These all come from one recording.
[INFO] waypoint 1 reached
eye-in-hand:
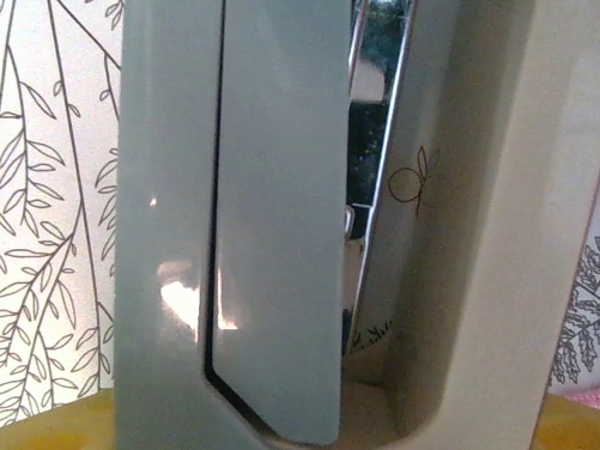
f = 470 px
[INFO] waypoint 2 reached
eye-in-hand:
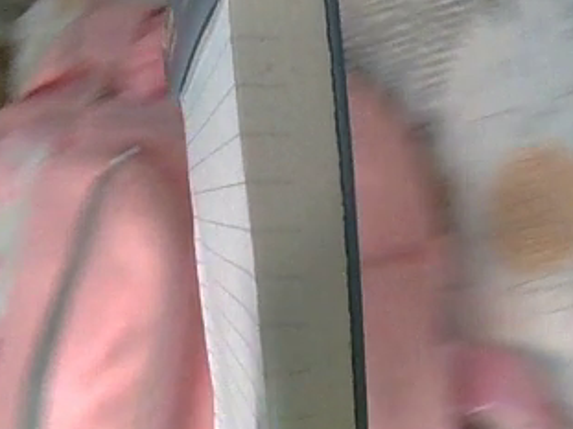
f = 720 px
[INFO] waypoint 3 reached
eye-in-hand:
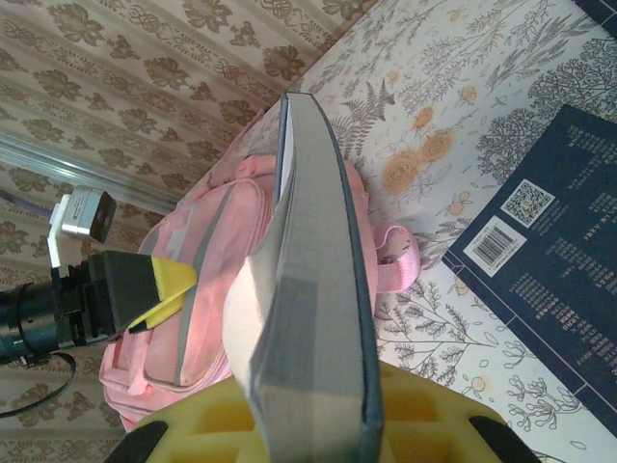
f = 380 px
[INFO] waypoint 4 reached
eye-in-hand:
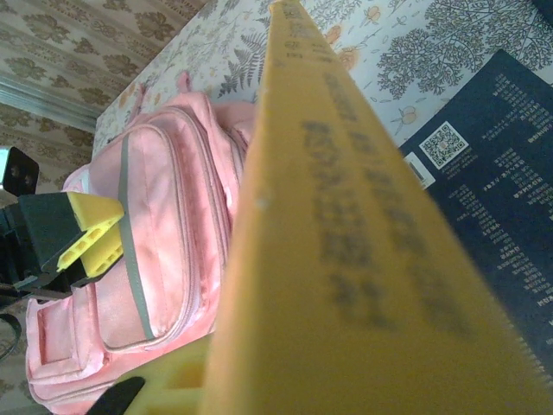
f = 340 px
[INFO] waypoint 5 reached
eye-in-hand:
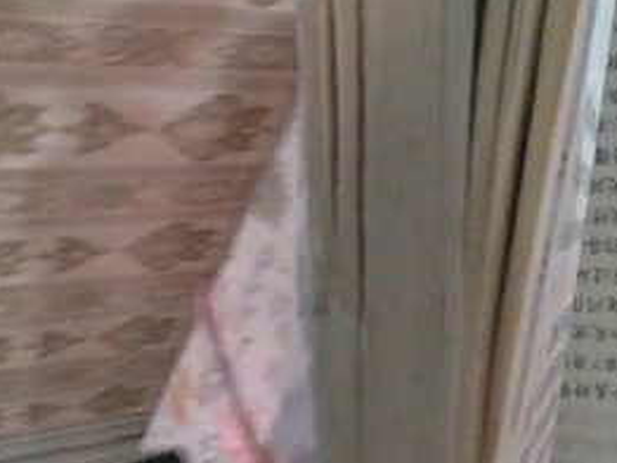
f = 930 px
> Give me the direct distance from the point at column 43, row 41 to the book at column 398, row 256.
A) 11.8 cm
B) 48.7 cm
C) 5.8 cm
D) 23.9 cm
B
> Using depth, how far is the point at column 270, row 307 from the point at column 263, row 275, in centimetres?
2.3 cm.
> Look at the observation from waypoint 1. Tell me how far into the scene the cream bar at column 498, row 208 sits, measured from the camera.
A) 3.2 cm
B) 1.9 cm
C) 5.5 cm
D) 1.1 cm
C
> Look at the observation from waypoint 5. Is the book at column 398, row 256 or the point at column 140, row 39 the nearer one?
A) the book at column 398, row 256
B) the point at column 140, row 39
A
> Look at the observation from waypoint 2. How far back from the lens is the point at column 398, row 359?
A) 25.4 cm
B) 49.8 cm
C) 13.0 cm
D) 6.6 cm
A
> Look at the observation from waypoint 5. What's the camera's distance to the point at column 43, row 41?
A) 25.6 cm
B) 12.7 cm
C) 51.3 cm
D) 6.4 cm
C
